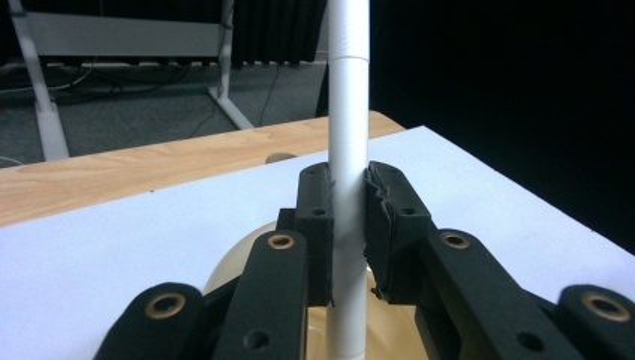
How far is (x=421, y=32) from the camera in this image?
878mm

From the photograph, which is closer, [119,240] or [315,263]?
[315,263]

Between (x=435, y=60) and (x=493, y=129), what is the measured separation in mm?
243

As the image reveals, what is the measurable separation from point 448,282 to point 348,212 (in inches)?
1.48

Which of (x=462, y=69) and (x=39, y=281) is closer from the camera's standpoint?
(x=39, y=281)

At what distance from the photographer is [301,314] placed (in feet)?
0.175

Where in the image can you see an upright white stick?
(348, 135)

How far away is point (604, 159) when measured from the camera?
0.624 m

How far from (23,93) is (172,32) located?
0.701 m

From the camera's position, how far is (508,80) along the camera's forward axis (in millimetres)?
725

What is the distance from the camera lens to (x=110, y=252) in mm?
216

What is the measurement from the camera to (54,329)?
0.173 m

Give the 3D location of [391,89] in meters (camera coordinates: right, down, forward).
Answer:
(0.239, -0.287, 1.026)

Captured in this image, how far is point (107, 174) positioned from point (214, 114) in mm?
1422

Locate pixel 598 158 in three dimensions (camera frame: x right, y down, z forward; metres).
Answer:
(0.553, -0.043, 0.630)

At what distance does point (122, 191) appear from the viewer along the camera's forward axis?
0.954 feet

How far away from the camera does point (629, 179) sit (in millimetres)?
604

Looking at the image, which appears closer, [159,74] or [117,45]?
[117,45]
